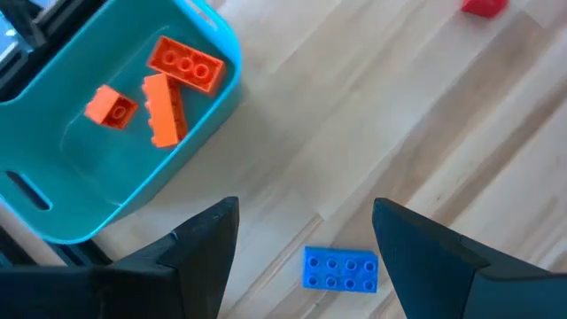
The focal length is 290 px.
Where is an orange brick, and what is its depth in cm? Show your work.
Location: (111, 109)
Edges: (101, 124), (120, 93)
Apparent span = √((120 - 101)² + (124 - 93)²) = 36 px
Actual span ≈ 3.4 cm
Depth = focal length · actual span / apparent span = 290 · 3.4 / 36 = 27.4 cm
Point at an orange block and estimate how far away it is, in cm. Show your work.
Location: (180, 61)
Edges: (154, 49), (220, 80)
Apparent span = √((220 - 154)² + (80 - 49)²) = 73 px
Actual span ≈ 6.9 cm
Depth = focal length · actual span / apparent span = 290 · 6.9 / 73 = 27.4 cm
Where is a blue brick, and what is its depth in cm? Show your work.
Location: (339, 269)
Edges: (303, 267), (378, 272)
Apparent span = √((378 - 303)² + (272 - 267)²) = 75 px
Actual span ≈ 6.7 cm
Depth = focal length · actual span / apparent span = 290 · 6.7 / 75 = 25.9 cm
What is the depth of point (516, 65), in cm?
27.7
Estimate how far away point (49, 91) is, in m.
0.263
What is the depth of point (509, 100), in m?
0.276
